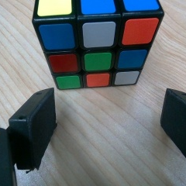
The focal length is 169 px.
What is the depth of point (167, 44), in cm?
13.6
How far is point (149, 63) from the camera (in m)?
0.13
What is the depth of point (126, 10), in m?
0.07
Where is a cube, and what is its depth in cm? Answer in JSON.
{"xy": [98, 42], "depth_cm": 8.0}
